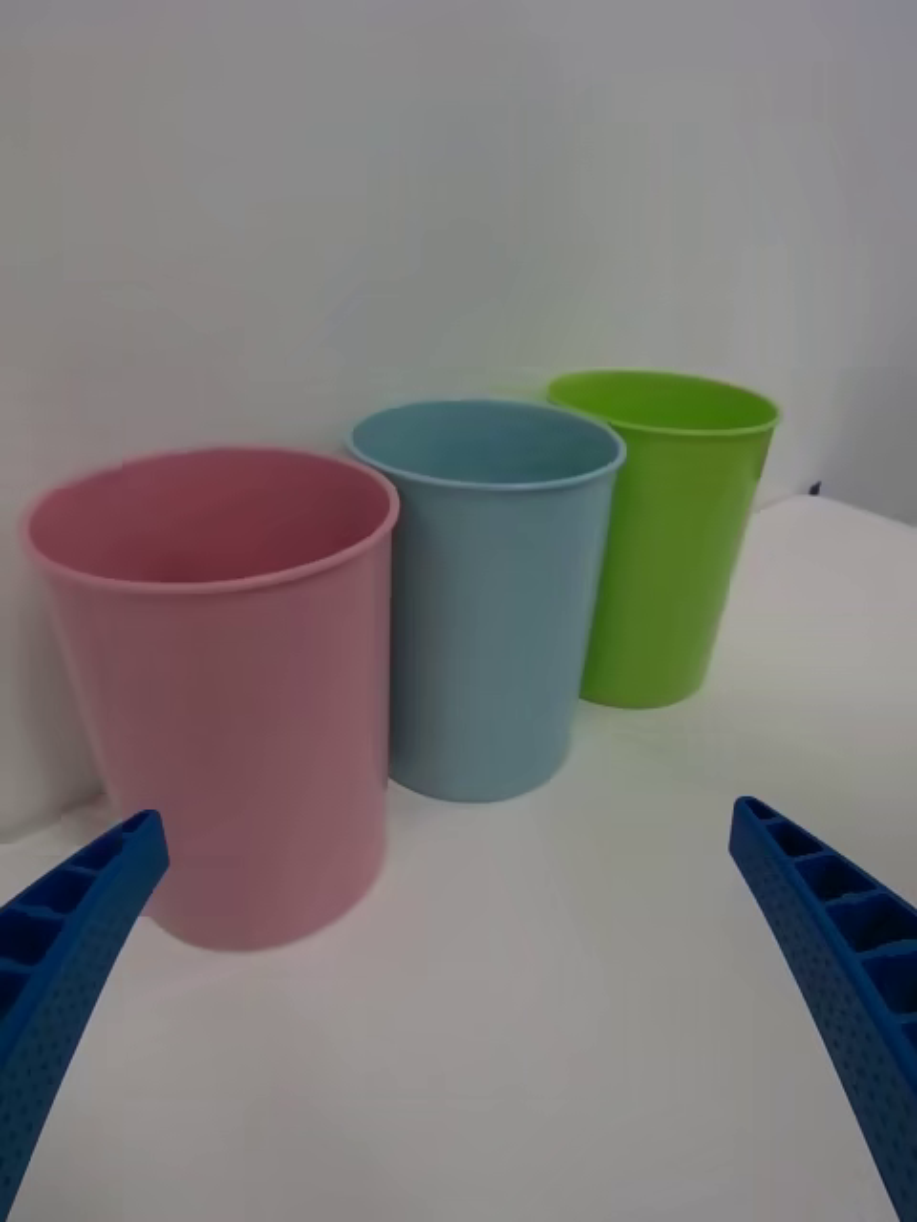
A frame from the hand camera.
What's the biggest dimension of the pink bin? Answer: 10.5in.
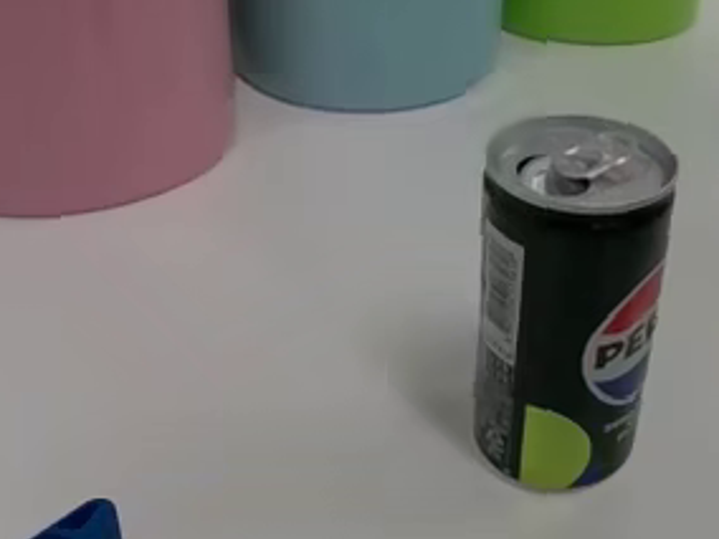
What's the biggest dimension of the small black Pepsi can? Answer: 4.5in.
